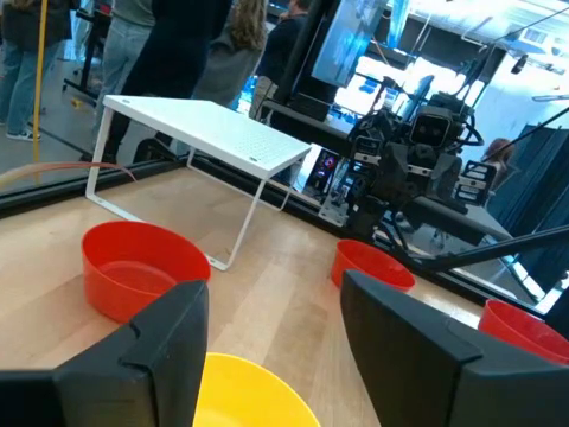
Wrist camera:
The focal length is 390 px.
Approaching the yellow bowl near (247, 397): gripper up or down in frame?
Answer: Down.
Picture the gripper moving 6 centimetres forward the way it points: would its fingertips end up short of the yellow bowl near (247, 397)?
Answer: Yep.
